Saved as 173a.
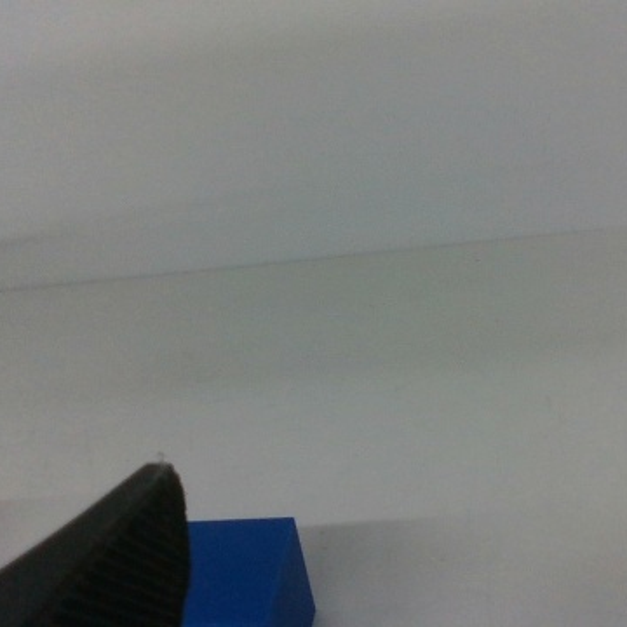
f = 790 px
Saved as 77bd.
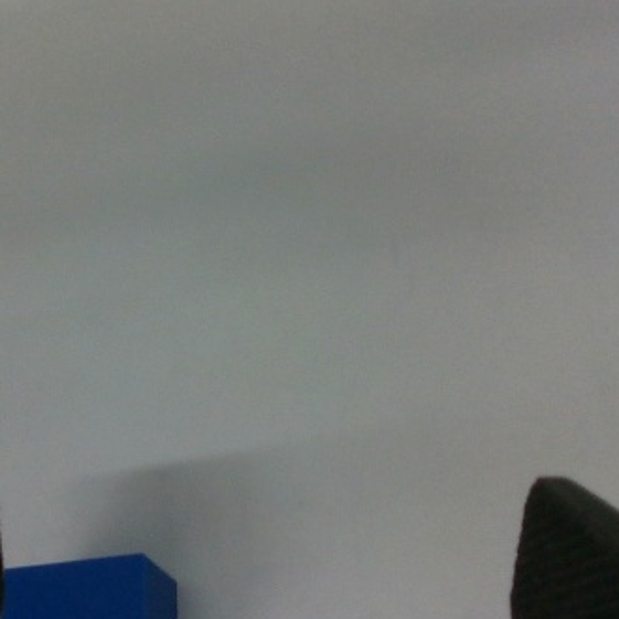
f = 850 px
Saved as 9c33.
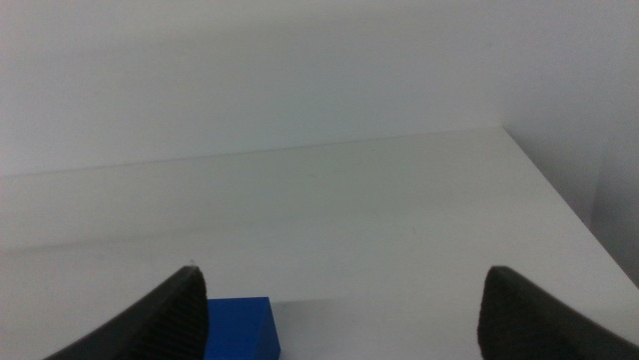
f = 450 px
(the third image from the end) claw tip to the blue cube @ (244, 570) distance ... 0.182 m.
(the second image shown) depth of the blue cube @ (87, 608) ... 0.287 m.
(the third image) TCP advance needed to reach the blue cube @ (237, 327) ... 0.133 m.
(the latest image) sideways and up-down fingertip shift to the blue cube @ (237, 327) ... Left by 0.056 m, then down by 0.111 m.
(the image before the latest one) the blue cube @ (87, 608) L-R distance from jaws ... Left by 0.047 m.
